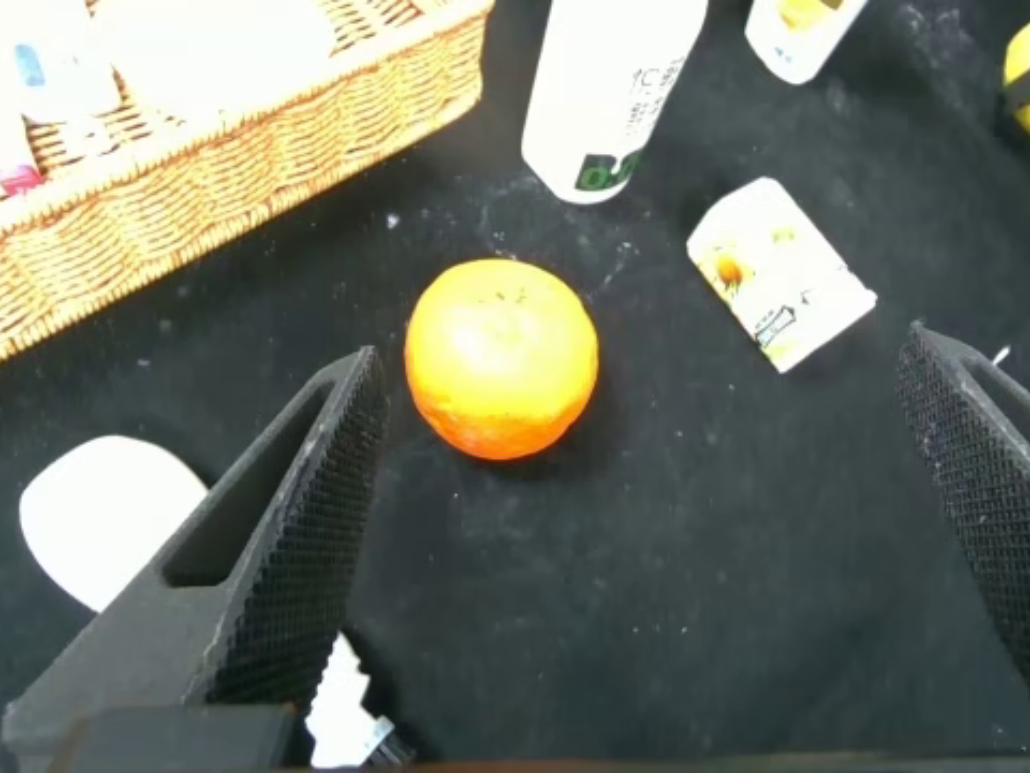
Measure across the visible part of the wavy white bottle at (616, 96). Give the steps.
Physical size ≈ 5.5 cm
Edge pixels: (537, 79), (661, 106)
Size in the image = √((661 - 537)² + (106 - 79)²) = 127 px
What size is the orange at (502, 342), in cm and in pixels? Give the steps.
Physical size ≈ 7.1 cm
Edge pixels: (502, 260), (502, 458)
Size in the image = 458 - 260 = 198 px
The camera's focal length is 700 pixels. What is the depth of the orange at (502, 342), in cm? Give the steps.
Distance = focal length × physical size / size in the image = 700 × 7.1 / 198 = 25.1 cm
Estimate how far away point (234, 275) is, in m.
0.290
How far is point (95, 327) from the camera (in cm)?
27.0
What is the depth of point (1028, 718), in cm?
30.2
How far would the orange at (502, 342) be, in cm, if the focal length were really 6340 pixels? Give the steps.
Distance = focal length × physical size / size in the image = 6340 × 7.1 / 198 = 227.3 cm
